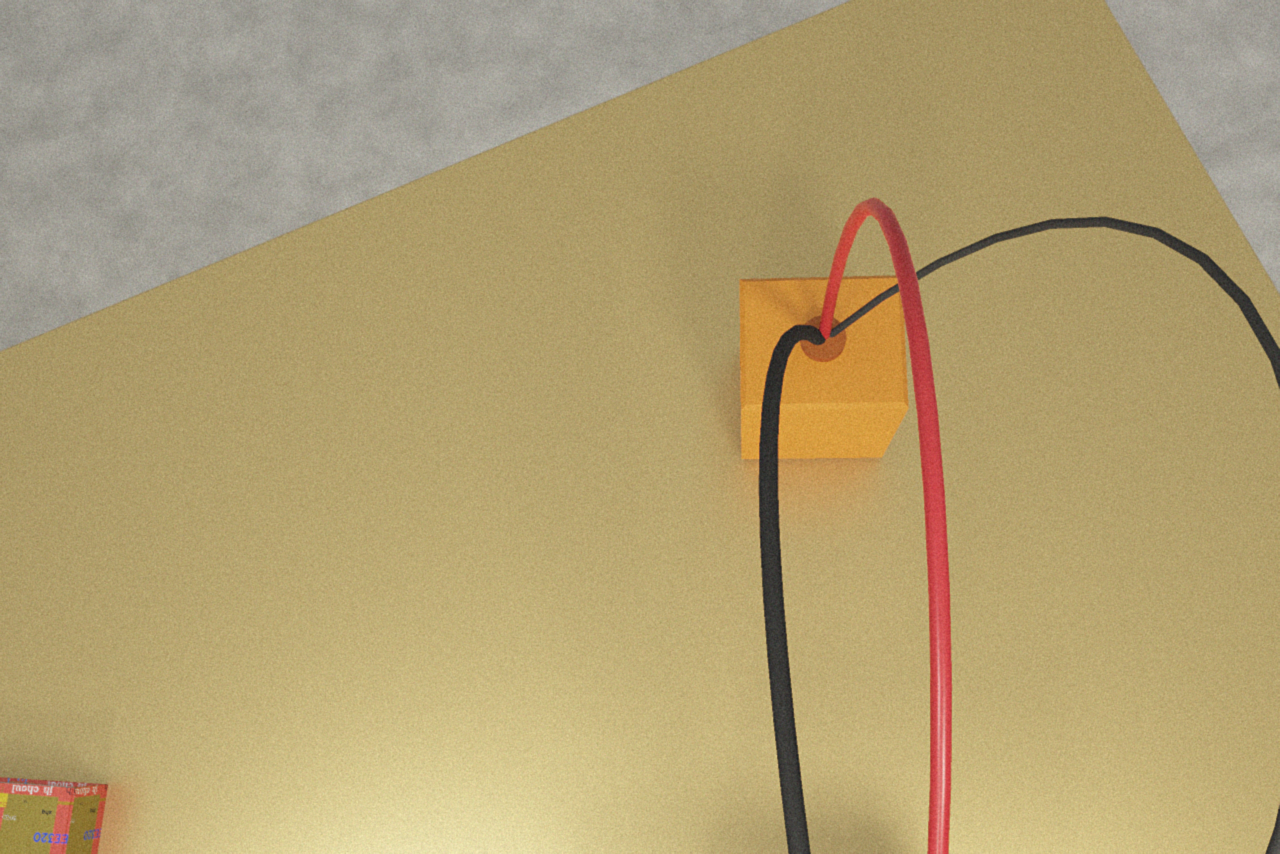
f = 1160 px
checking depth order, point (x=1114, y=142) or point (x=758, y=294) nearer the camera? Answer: Going with point (x=758, y=294).
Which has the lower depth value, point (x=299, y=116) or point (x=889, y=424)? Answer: Point (x=889, y=424) is nearer.
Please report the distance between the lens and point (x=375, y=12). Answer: Its depth is about 64.7 inches.
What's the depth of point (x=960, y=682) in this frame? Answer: Somewhere near 20.4 inches.
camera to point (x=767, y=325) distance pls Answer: About 18.3 inches.
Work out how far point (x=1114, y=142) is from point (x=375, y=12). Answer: Estimated: 51.6 inches.
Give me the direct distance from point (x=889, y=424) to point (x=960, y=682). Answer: Roughly 5.0 inches in a straight line.
